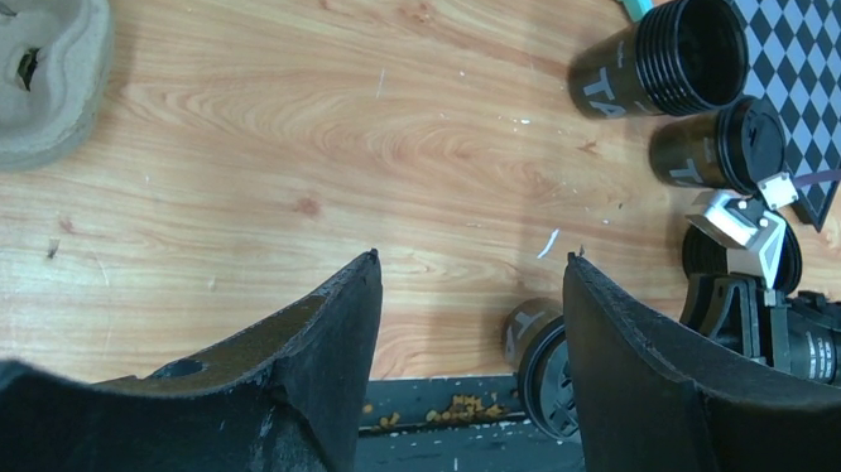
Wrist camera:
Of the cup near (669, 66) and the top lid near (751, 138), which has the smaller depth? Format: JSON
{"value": "cup"}

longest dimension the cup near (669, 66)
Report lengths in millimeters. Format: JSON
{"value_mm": 142}

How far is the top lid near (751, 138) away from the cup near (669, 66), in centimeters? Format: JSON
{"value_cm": 14}

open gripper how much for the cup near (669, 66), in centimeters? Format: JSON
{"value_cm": 8}

